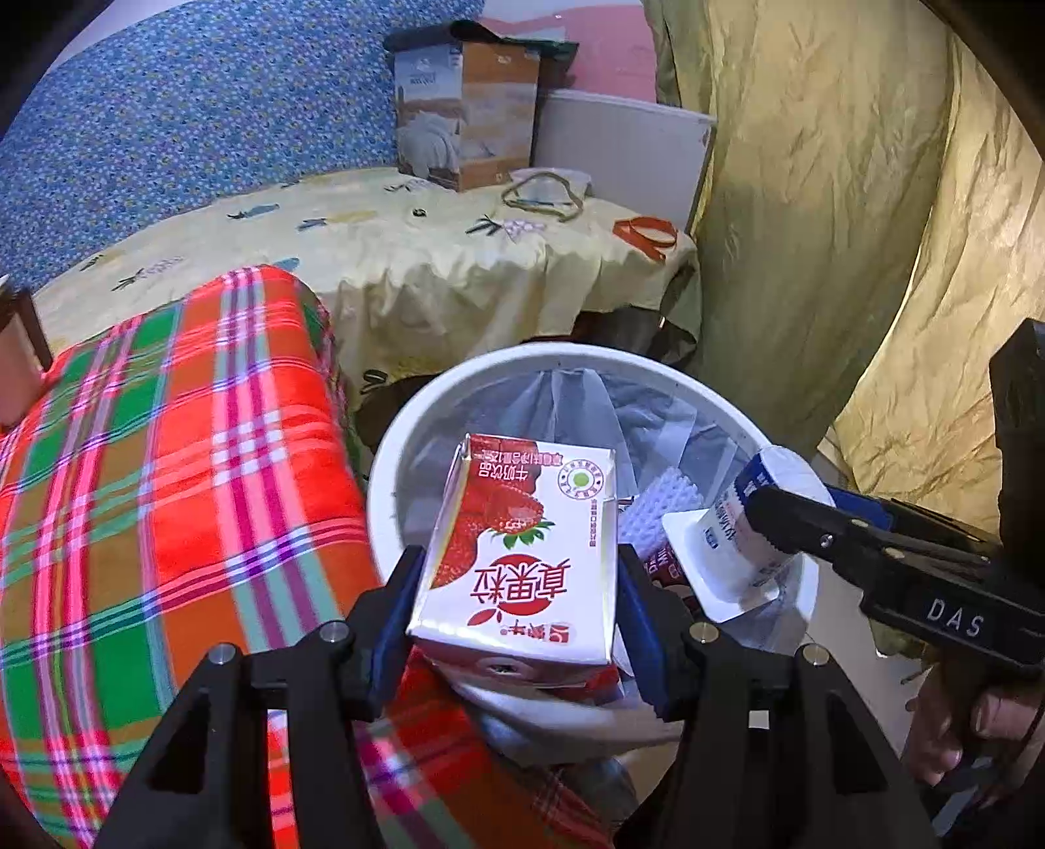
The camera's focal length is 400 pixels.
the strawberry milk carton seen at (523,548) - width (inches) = 2.0
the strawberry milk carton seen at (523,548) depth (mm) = 105
